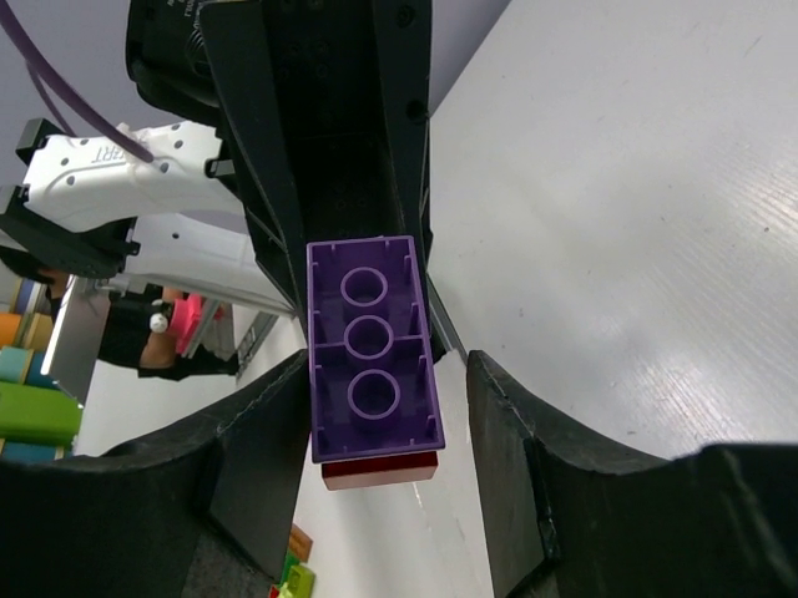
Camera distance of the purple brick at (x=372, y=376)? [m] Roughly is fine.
0.13 m
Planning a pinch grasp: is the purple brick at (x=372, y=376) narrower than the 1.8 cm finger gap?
No
